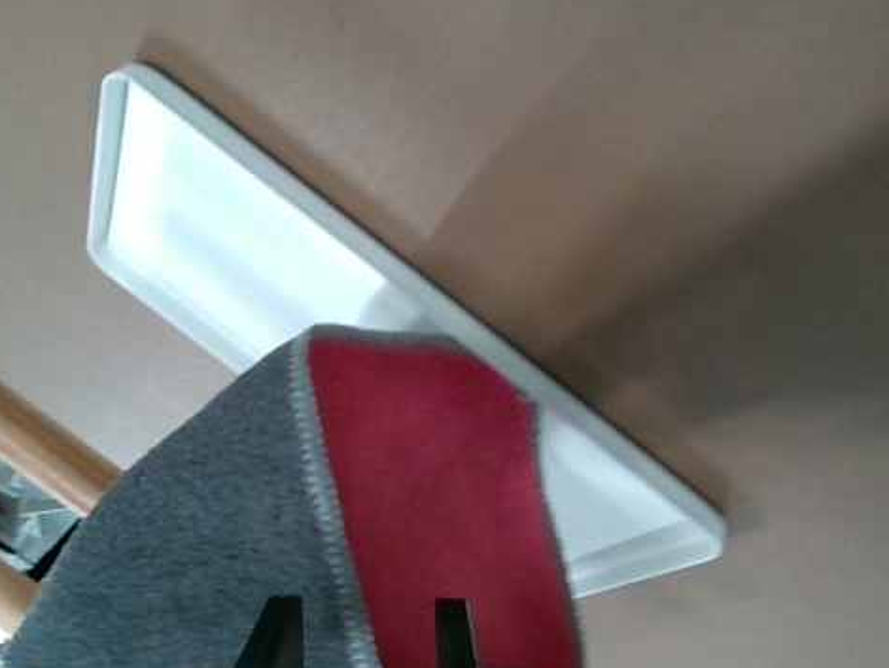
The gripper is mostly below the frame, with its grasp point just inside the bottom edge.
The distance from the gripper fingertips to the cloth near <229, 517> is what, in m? 0.043
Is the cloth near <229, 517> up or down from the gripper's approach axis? up
